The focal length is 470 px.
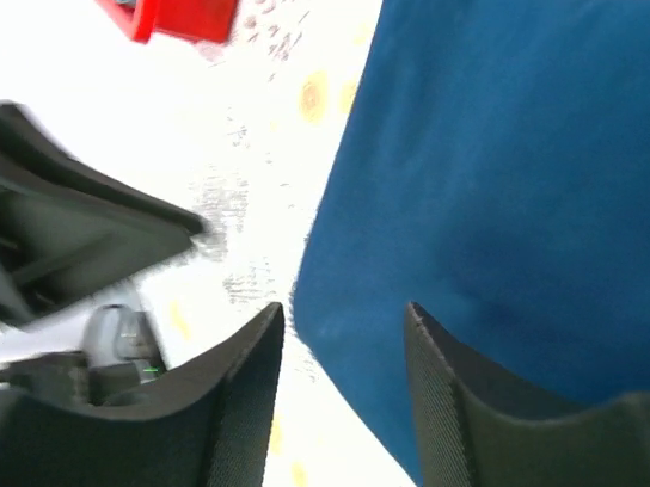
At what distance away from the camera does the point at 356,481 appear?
0.876ft

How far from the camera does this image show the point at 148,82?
60.0 cm

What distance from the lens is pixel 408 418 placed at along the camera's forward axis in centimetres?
21.1

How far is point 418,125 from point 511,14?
0.055 metres

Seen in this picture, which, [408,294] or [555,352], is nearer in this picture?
[555,352]

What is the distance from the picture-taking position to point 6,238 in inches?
8.39

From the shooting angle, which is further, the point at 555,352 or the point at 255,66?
the point at 255,66

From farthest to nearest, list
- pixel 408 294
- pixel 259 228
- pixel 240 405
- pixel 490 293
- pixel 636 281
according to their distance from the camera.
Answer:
1. pixel 259 228
2. pixel 408 294
3. pixel 490 293
4. pixel 636 281
5. pixel 240 405

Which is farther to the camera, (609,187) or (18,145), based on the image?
(18,145)

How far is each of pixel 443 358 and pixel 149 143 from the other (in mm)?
572

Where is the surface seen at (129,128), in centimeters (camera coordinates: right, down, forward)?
(-27.1, -16.0, 66.6)

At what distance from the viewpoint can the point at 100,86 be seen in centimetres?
63.3

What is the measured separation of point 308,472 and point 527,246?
0.738ft

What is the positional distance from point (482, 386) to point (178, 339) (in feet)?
1.531

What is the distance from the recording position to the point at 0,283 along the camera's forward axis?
8.34 inches

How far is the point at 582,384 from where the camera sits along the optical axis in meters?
0.145

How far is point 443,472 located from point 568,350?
0.085 m

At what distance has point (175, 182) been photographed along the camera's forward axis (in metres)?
0.516

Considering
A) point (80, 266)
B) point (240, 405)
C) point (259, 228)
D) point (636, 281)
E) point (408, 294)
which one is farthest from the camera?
point (259, 228)

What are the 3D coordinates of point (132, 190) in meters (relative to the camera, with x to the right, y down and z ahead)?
(-0.096, -0.026, 0.239)

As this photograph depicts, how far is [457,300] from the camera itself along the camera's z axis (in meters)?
0.184

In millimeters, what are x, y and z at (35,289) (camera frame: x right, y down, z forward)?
(-132, 21, 219)

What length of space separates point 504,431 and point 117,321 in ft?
1.918
